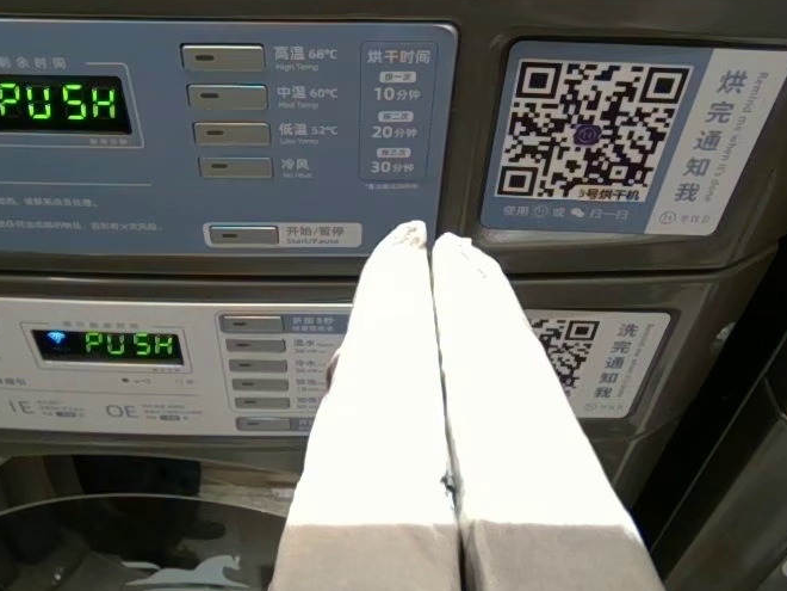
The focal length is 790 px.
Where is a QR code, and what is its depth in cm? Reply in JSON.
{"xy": [592, 108], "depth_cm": 28.3}
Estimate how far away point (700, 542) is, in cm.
57.5
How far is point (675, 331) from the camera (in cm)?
37.8
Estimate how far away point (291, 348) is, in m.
0.371
